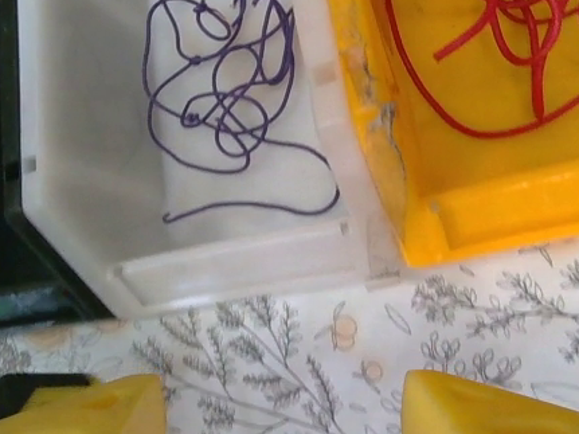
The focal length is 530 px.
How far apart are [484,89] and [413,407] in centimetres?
15.3

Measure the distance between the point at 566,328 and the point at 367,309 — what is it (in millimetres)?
72

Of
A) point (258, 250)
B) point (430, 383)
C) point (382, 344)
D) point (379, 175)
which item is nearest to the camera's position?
point (430, 383)

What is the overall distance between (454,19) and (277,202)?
10.6 centimetres

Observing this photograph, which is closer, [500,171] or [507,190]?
[507,190]

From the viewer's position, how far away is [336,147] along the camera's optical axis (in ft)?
0.491

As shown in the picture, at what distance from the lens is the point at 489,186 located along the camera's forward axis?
0.160 metres

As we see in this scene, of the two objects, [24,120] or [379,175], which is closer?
[379,175]

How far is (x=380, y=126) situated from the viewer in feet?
0.465

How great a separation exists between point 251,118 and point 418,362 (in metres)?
0.127

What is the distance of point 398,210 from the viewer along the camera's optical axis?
16.1cm

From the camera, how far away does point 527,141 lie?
198 millimetres

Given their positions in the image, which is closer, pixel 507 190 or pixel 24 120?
pixel 507 190

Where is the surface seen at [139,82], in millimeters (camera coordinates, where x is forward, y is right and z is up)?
(252, -73, 66)

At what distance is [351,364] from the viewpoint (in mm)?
215

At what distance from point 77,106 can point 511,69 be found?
0.171m

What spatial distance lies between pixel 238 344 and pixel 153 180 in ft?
0.279

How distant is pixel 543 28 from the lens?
19.9 centimetres

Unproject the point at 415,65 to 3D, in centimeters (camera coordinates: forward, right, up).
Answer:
(21.6, 5.2, 6.3)

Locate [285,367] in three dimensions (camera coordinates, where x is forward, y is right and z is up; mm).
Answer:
(224, -2, -64)

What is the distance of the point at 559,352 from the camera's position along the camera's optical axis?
18.9cm

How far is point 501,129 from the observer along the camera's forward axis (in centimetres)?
20.1

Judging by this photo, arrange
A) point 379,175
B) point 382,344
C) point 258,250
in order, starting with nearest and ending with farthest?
point 379,175 → point 258,250 → point 382,344
